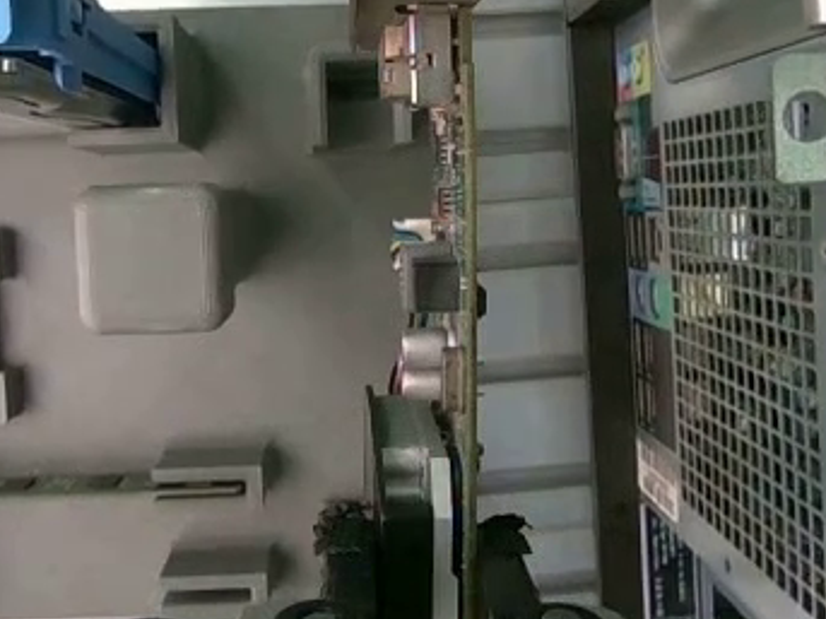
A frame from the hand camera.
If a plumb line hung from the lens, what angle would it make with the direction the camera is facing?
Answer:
roughly 7 degrees
